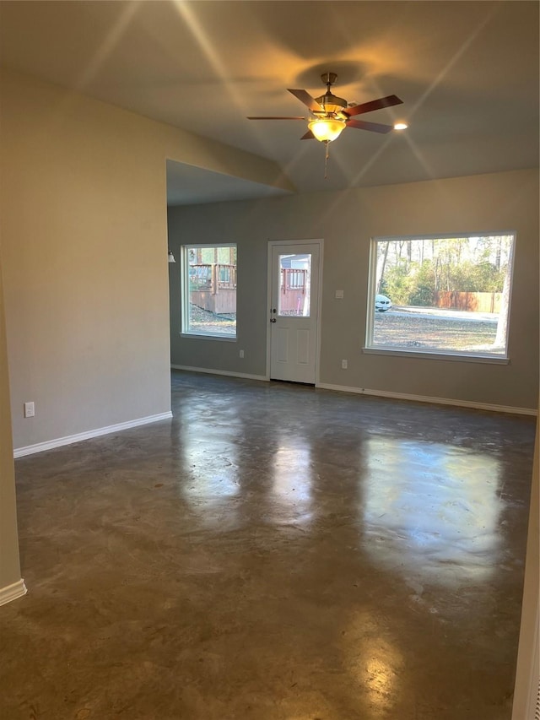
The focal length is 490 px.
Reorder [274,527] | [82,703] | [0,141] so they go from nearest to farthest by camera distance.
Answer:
[82,703], [274,527], [0,141]

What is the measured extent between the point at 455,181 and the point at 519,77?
2352 mm

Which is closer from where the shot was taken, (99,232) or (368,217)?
(99,232)

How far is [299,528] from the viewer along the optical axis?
290 centimetres

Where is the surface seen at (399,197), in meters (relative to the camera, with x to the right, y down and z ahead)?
(1.61, -2.02, 6.15)

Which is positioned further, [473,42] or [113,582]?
[473,42]

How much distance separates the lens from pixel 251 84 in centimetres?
373

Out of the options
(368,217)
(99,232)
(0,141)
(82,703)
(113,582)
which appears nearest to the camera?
(82,703)

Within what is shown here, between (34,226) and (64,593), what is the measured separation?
9.34 feet

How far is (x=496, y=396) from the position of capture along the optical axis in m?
5.77

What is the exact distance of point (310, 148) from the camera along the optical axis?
5484 mm

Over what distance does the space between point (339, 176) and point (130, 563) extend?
17.0ft

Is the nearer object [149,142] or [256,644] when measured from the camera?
[256,644]

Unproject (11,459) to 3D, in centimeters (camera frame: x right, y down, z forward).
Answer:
(-110, 42, 210)

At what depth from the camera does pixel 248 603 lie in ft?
7.25

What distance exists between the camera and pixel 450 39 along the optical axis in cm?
298

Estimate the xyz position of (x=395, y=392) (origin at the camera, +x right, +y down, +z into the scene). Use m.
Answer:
(1.64, 0.43, 6.45)

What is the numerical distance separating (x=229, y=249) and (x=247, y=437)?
394cm

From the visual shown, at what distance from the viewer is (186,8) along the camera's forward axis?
108 inches

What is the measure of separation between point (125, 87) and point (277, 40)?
4.79 ft

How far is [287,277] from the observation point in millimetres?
7129

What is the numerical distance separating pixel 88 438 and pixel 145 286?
5.11ft

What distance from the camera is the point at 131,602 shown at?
7.21ft
